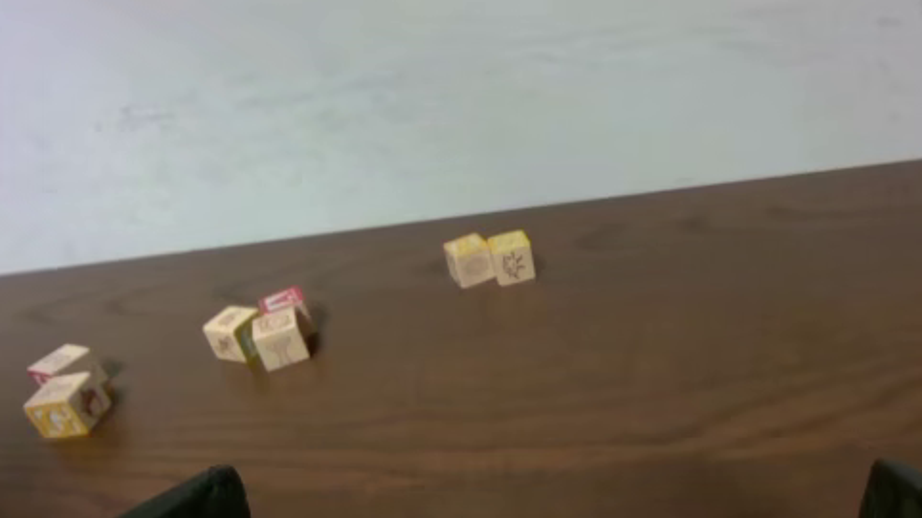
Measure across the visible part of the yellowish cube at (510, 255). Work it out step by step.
True size: about 3.7 cm
Edges: (506, 234), (517, 281)
Size in pixels = sqrt((517 - 506)^2 + (281 - 234)^2) = 48 px
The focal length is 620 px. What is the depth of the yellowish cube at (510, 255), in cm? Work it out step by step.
Depth = focal length * true size / size in pixels = 620 * 3.7 / 48 = 47.8 cm
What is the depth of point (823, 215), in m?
0.50
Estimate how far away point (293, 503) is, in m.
0.33
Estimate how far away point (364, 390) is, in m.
0.40
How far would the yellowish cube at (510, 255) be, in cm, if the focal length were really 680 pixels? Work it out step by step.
Depth = focal length * true size / size in pixels = 680 * 3.7 / 48 = 52.4 cm
